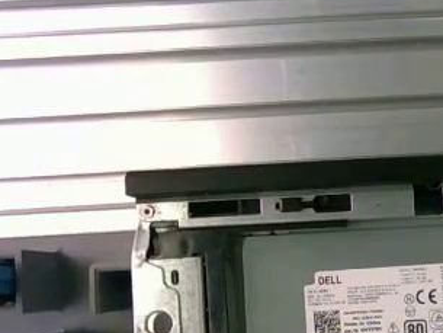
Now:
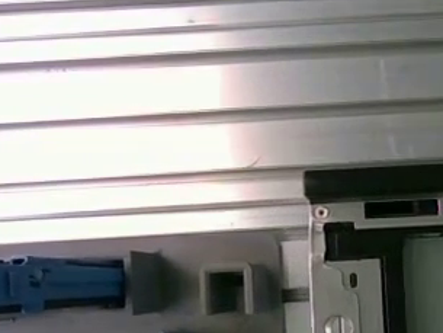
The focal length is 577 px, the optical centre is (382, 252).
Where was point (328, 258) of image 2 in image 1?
[151, 255]
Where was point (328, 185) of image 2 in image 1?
[149, 184]
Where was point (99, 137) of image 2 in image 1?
[2, 137]
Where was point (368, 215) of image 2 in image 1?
[192, 214]
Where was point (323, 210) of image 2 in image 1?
[148, 209]
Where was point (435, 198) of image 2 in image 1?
[257, 197]
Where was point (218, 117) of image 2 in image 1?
[120, 117]
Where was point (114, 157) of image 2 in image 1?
[17, 157]
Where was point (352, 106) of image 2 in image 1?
[252, 107]
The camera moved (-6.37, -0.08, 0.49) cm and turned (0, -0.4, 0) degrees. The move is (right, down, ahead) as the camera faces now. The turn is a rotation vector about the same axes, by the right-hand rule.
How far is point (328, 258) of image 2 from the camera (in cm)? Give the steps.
In image 1: (151, 255)
Lens distortion: small
Corrected for the turn = (151, 255) rotated by (0, 0.4, 0) degrees = (156, 255)
Shift in x = 156 - 328 = -172 px
Pixels from centre = 156 - 382 = -226 px
Depth = (focal length · move right - pixels from centre · move ahead) / shift = (577 · (-6.37) - (-226) · 0.49) / (-172) = (-3675.49 - (-110.74)) / (-172) = -3564.75 / (-172) = 20.7 cm
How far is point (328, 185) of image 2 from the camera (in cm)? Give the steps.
In image 1: (149, 184)
Lens distortion: small
Corrected for the turn = (149, 184) rotated by (0, 0.4, 0) degrees = (154, 184)
Shift in x = 154 - 328 = -174 px
Pixels from centre = 154 - 382 = -228 px
Depth = (focal length · move right - pixels from centre · move ahead) / shift = (577 · (-6.37) - (-228) · 0.49) / (-174) = (-3675.49 - (-111.72)) / (-174) = -3563.77 / (-174) = 20.5 cm
